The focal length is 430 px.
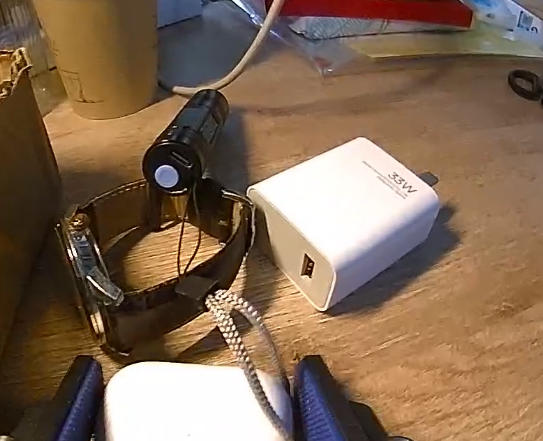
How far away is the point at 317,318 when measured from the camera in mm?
143

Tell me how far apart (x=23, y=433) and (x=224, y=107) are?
16.1 cm

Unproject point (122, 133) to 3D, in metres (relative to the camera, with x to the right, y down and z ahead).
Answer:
(-0.076, -0.046, 0.210)

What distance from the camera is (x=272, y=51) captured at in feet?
0.924

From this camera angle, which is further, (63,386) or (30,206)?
(30,206)

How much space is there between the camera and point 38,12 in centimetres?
17.1

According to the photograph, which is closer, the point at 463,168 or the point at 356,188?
the point at 356,188

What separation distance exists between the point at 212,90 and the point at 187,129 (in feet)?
0.185

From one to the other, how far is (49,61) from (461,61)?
290 mm

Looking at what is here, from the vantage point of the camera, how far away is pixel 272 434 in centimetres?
9.6

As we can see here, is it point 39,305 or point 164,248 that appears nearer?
point 39,305

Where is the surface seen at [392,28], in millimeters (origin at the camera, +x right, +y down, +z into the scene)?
(99, -148, 304)

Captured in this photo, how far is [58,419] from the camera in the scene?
0.079 metres

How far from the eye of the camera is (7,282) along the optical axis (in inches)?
4.78

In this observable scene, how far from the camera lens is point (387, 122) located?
229 mm

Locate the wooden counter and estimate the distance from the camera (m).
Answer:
(517, 352), 0.137 m

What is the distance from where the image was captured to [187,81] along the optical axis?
0.814ft

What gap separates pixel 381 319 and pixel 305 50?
20.0cm

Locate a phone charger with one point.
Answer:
[343,220]
